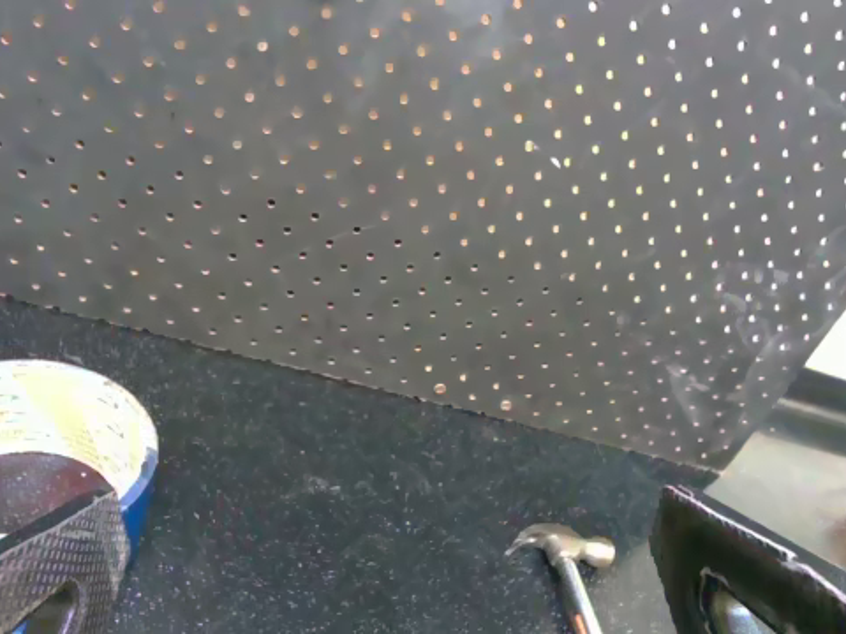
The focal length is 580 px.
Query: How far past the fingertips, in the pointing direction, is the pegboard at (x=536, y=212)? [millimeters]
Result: 259 millimeters
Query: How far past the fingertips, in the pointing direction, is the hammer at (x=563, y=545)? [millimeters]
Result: 144 millimeters
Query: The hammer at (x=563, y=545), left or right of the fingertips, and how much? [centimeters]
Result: 9.0 centimeters right
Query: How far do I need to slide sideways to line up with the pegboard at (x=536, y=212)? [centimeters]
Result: 8.1 centimeters right
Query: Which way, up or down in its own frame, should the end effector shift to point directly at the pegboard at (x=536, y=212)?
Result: down
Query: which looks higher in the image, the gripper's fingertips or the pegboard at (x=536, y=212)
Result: the pegboard at (x=536, y=212)
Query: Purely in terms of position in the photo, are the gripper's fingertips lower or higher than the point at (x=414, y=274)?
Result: lower
